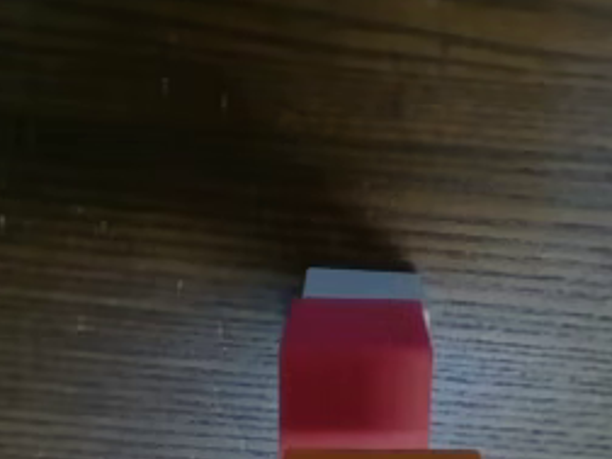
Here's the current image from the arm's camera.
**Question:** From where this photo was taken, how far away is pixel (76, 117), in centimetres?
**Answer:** 18

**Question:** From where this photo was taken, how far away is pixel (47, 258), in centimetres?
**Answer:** 18

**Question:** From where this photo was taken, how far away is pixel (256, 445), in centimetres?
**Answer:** 19

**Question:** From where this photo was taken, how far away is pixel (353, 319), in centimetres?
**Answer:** 14

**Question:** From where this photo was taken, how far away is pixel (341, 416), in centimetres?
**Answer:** 13

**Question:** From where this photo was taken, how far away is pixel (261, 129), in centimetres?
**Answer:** 18

